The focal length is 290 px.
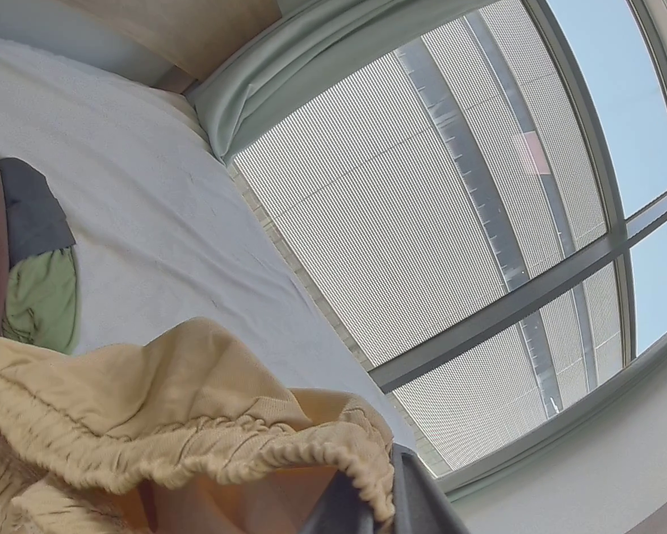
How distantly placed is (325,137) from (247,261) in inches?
24.42

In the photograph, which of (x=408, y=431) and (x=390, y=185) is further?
(x=408, y=431)

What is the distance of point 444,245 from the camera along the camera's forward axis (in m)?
1.327

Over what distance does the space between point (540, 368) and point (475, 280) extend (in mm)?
739

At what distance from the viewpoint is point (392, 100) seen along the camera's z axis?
44.07 inches

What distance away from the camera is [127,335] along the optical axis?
37.9 centimetres

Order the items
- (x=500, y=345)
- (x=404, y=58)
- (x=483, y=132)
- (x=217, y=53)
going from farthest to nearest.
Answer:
(x=500, y=345) > (x=483, y=132) > (x=404, y=58) > (x=217, y=53)

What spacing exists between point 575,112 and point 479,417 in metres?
1.812

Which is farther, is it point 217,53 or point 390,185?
point 390,185

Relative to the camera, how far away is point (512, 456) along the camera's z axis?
1417 millimetres

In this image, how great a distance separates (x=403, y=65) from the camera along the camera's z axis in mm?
1074

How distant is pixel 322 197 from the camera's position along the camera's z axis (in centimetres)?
124.8

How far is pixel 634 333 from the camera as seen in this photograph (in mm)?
1365

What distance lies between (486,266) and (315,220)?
87.2 cm

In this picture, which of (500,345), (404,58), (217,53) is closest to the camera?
(217,53)

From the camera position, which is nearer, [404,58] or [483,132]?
[404,58]

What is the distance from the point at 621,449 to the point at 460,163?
6.542 feet

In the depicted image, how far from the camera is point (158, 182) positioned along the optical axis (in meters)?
0.637

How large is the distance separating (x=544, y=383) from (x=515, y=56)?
6.007ft

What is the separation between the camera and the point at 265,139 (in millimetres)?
1164

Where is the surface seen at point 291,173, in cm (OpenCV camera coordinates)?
(-17.9, -38.8, 121.3)

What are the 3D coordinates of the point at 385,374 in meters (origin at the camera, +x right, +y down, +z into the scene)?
(0.266, 0.569, 1.474)

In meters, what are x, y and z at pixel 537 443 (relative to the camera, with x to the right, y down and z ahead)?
(1.278, 1.115, 1.382)
